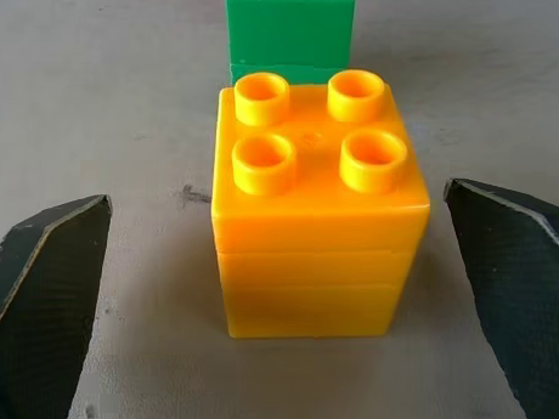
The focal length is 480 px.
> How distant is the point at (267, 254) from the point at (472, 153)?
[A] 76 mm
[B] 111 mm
[A]
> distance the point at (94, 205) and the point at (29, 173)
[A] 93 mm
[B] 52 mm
[B]
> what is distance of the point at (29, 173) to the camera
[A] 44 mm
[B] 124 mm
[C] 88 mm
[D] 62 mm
[B]
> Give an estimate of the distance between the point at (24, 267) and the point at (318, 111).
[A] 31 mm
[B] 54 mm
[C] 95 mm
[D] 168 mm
[B]
